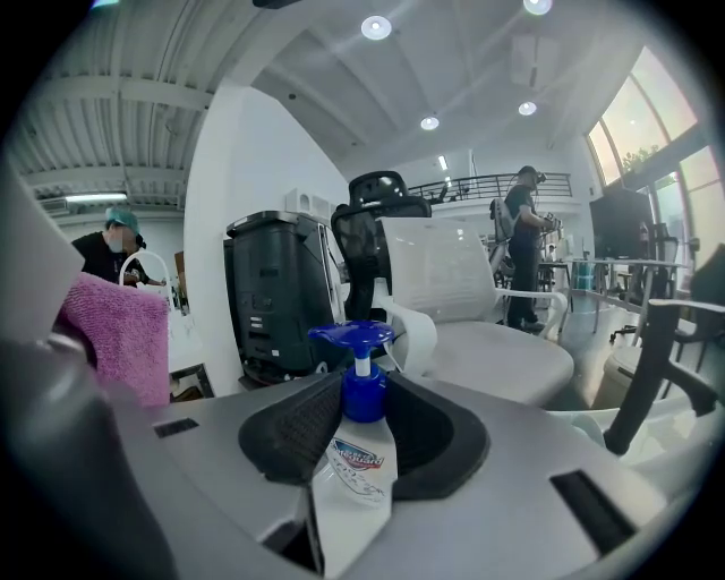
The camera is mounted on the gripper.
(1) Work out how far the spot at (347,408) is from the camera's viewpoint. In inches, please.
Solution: About 4 inches from the camera.
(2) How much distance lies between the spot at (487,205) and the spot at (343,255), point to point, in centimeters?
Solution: I get 543 centimeters.
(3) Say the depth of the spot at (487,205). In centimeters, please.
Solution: Around 411 centimeters.
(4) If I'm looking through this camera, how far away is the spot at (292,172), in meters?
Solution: About 2.19 meters from the camera.
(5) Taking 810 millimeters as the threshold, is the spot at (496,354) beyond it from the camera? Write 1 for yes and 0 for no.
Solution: 0
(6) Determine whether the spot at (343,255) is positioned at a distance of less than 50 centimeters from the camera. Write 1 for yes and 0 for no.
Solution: 0
